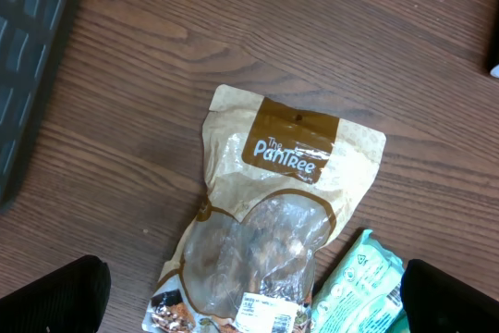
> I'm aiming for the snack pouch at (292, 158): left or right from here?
Right.
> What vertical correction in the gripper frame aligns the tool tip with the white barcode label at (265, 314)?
Down 15 cm.
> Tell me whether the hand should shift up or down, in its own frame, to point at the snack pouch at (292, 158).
Down.
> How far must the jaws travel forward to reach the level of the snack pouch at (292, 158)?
~16 cm.
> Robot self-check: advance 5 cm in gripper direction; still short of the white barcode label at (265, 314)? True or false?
True.
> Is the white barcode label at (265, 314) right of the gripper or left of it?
Right.
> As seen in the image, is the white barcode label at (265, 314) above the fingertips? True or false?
False.
